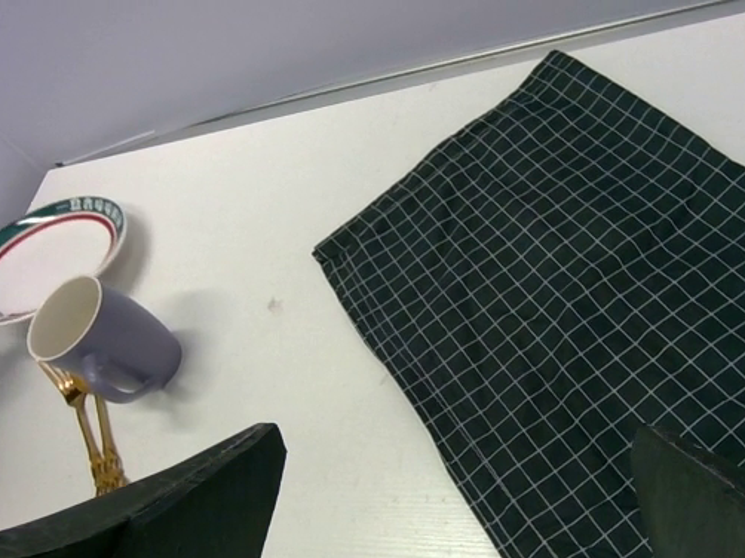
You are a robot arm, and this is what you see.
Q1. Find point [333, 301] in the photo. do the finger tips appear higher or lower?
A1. lower

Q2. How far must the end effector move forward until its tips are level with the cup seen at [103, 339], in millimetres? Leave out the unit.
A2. 235

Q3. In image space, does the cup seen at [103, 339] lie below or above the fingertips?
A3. above

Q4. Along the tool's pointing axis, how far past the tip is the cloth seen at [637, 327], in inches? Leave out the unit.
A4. 7.6

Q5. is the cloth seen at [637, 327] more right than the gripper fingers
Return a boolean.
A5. true

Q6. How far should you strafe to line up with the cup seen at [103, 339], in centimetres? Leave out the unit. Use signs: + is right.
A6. -28.7

